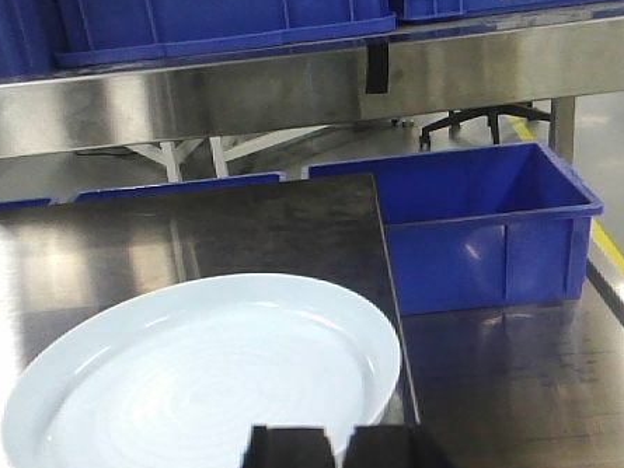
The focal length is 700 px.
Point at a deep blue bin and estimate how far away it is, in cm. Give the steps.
Pixel: (121, 16)
Edges: (65, 20), (394, 20)
Span in pixels = 394 − 65 = 329 px
Real span ≈ 31.5 cm
Depth = focal length × real span / span in pixels = 700 × 31.5 / 329 = 67.0 cm
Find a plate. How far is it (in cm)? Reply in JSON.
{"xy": [128, 422], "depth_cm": 32.7}
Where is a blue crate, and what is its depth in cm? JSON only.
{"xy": [485, 224], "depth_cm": 112.1}
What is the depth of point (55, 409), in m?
0.334
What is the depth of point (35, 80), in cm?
57.1
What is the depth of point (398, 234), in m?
1.124
